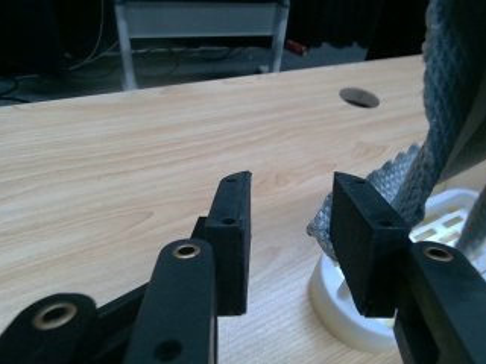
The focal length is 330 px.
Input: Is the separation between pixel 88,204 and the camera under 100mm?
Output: No
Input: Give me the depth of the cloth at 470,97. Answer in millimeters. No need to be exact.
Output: Approx. 85mm
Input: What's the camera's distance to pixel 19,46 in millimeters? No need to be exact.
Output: Approx. 1314mm
